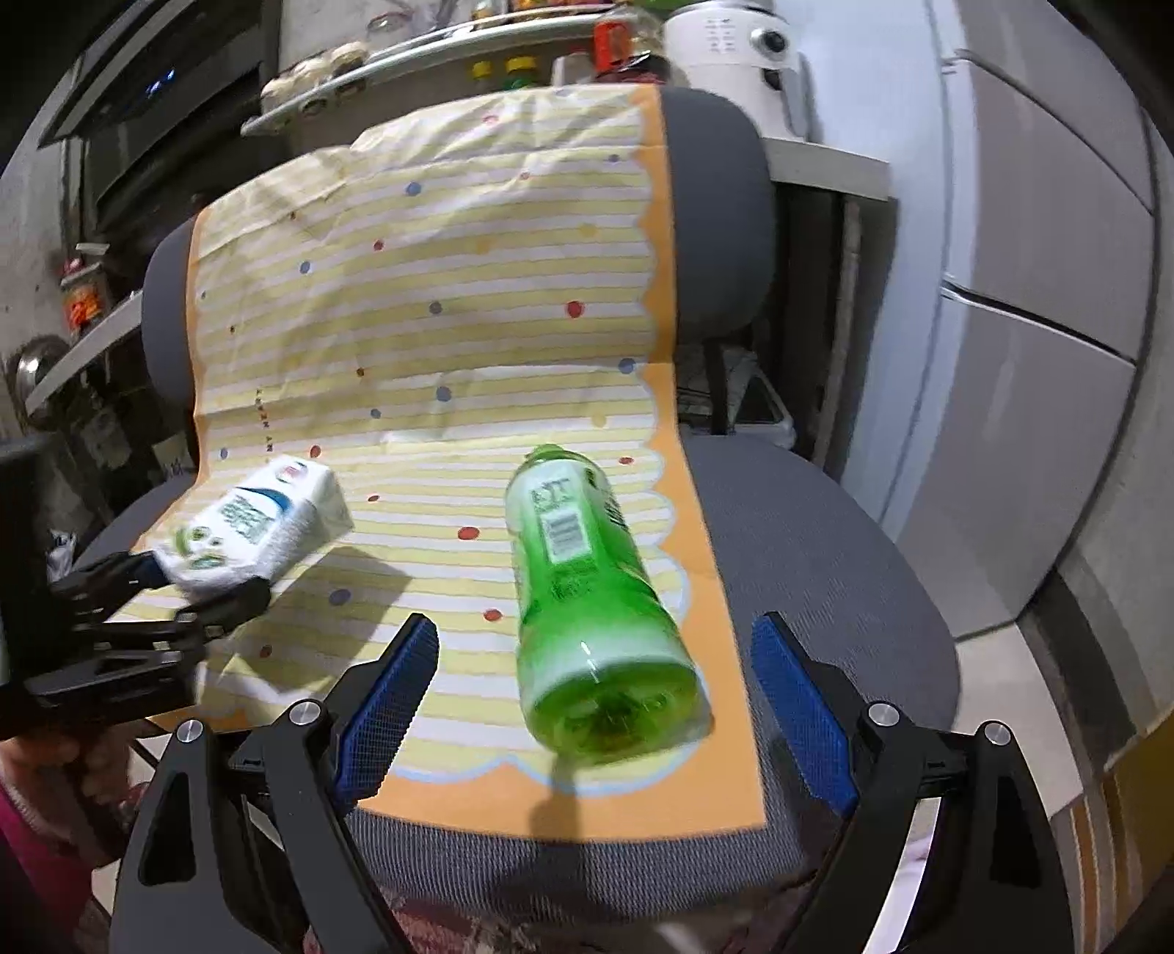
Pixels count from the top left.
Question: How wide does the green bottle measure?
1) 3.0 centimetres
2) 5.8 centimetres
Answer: 2) 5.8 centimetres

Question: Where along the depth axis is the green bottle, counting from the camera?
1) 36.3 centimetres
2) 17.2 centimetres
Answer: 2) 17.2 centimetres

